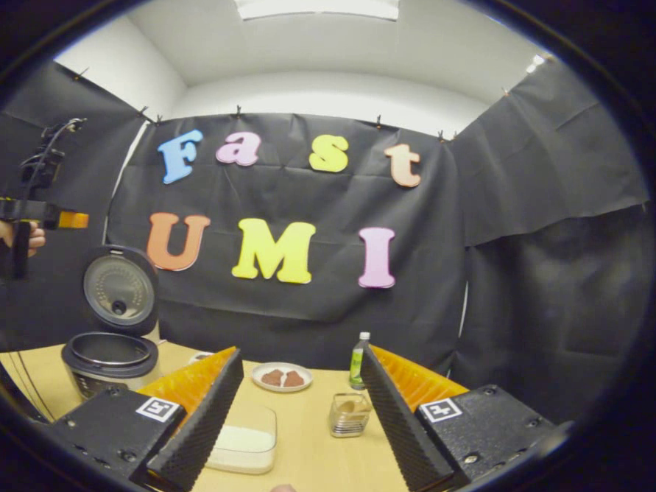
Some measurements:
depth at the rice cooker at column 113, row 334 - 34.9 cm.
depth gap the spot at column 495, row 292 vs the chopstick holder at column 349, row 414 - 43.8 cm.
est. distance the rice cooker at column 113, row 334 to the chopstick holder at column 349, row 414 - 59.1 cm.
distance from camera to the spot at column 260, row 241 - 103.8 cm.
the spot at column 266, row 265 camera range - 102.2 cm.
sensor-to-spot at column 254, row 245 distance - 102.8 cm.
lens-to-spot at column 411, row 305 distance - 101.4 cm.
